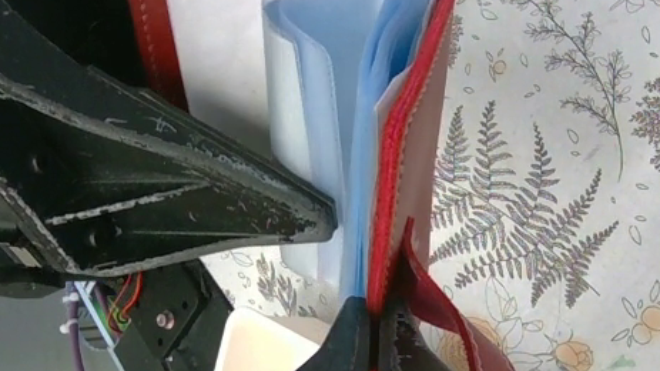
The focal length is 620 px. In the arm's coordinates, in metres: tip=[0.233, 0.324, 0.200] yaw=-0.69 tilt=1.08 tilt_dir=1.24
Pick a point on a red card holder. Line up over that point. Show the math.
Red card holder: pixel (401, 277)
Where the gripper would land: (589, 300)
Gap right in the picture ≈ 0.011 m (measured in the arm's xy plane; from this camera angle, the point appears left of the landing spot)
Gap up in the picture ≈ 0.008 m
Picture right, in the arm's axes = (cos(yaw), sin(yaw)) = (cos(-0.69), sin(-0.69)) = (0.771, -0.637)
Picture up, in the arm's axes = (-sin(yaw), cos(yaw)) = (0.637, 0.771)
Move = gap right · picture right + gap up · picture up = 0.011 · (0.771, -0.637) + 0.008 · (0.637, 0.771) = (0.014, -0.001) m
New position = tip + move = (0.233, 0.324) + (0.014, -0.001) = (0.247, 0.323) m
Distance to move = √(0.014² + (-0.001)²) = 0.014 m
Lined up to begin with (within 0.02 m)? 0.014 < 0.02, so yes
